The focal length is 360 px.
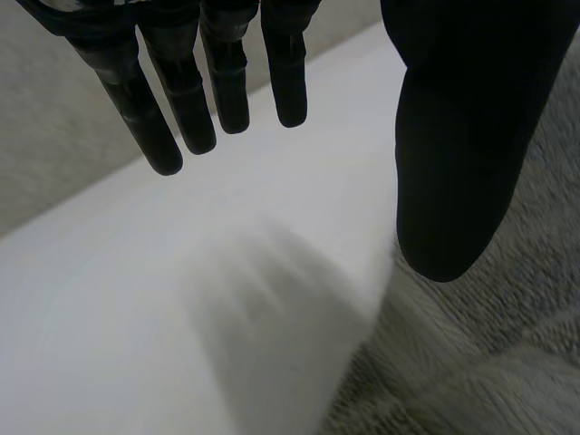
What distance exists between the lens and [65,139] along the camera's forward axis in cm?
57.6

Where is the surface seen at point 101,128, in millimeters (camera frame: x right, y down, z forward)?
(-320, -156, 595)

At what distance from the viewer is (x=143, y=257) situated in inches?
16.37

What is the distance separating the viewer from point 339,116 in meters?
0.504

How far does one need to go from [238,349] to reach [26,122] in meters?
0.514

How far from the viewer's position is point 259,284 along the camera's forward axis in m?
0.330

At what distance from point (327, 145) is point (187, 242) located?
0.693 feet

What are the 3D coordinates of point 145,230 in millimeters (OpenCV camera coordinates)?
(-187, 13, 456)

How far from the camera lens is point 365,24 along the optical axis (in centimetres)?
76.9

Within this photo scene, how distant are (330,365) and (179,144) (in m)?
0.485

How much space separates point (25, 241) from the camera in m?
0.543

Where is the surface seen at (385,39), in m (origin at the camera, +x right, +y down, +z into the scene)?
(0.186, -0.356, 0.694)

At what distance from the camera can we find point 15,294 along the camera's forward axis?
17.53 inches

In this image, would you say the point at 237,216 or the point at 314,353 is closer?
the point at 314,353

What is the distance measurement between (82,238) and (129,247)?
104 mm

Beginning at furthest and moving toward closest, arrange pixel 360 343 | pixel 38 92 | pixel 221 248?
pixel 38 92
pixel 221 248
pixel 360 343

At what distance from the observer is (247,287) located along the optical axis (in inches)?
13.04

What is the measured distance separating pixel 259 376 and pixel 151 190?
1.180 feet

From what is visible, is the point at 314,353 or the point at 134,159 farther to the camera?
the point at 134,159

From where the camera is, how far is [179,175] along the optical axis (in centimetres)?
53.6

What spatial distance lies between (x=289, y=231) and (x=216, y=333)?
0.123 metres

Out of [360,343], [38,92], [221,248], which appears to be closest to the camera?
[360,343]

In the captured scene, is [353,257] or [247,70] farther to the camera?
[247,70]
